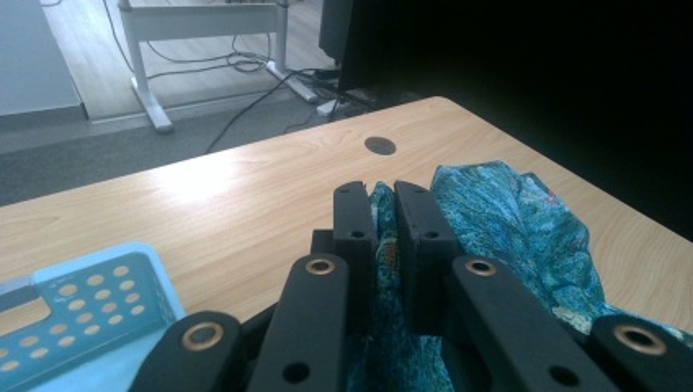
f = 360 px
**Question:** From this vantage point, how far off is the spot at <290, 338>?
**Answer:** Roughly 5.3 centimetres.

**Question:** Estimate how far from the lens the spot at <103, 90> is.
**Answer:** 170.7 centimetres from the camera.

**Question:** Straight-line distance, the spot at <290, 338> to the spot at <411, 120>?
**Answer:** Estimated: 60.4 centimetres.

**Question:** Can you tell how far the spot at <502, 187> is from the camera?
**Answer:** 15.6 centimetres from the camera.

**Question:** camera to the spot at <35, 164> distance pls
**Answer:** 127.2 centimetres.

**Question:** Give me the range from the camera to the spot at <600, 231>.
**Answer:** Approximately 47.1 centimetres.

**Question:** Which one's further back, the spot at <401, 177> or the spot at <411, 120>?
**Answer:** The spot at <411, 120> is farther.

